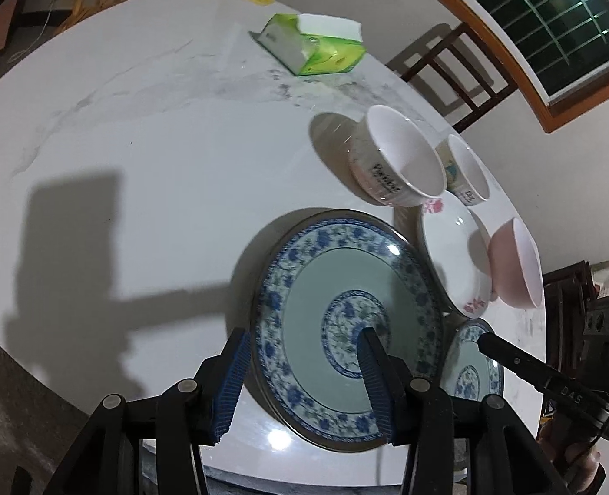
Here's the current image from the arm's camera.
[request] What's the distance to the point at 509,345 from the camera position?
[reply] Approx. 15.6 centimetres.
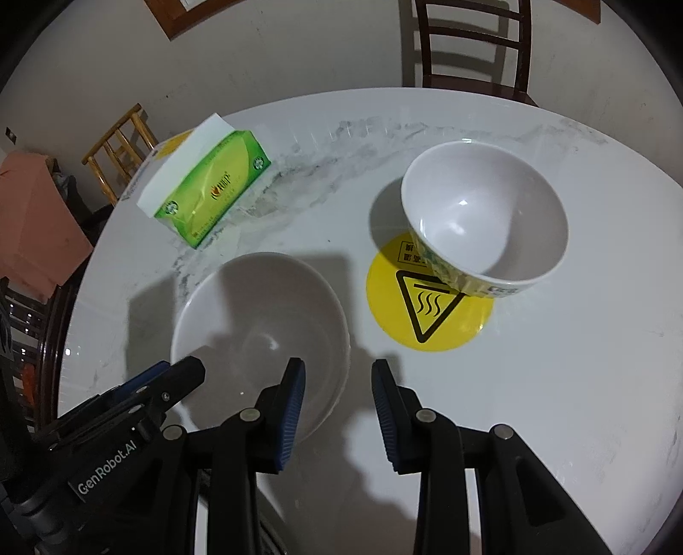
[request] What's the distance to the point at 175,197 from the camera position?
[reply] Approx. 21.6 centimetres.
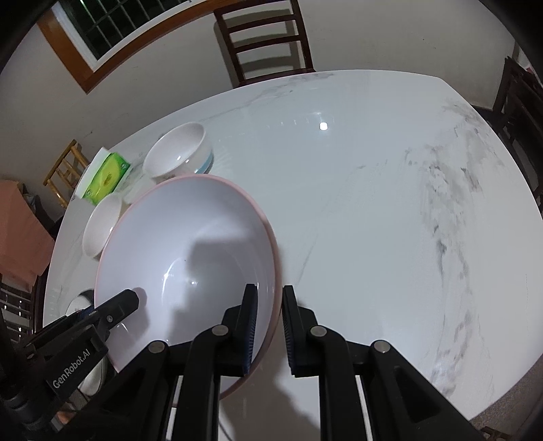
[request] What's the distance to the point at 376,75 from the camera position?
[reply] Approx. 34.3 centimetres.
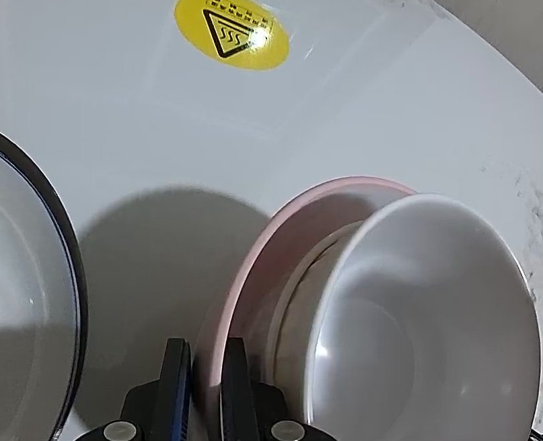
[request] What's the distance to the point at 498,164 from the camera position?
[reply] Approx. 43.3 centimetres.
